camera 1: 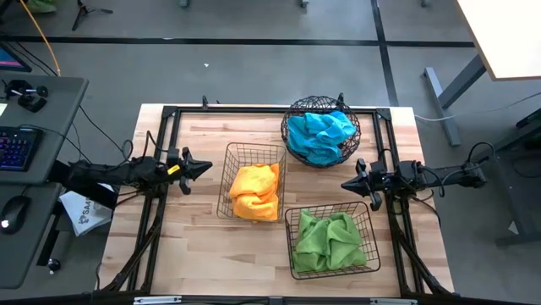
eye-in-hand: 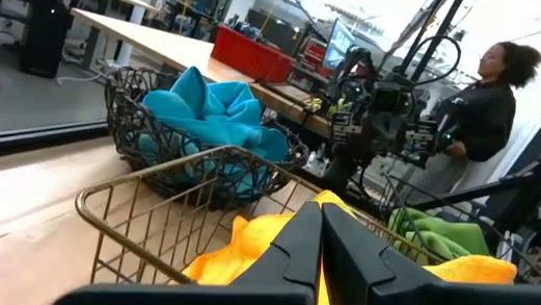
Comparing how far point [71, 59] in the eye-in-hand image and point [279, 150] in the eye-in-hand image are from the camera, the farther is point [71, 59] in the eye-in-hand image.
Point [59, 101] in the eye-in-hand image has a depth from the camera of 2.7 metres.
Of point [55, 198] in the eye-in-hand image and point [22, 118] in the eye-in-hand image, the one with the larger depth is point [22, 118] in the eye-in-hand image.
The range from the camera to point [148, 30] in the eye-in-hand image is 2.0 metres.
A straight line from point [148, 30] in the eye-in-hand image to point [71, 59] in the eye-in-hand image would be 2.2 metres long.
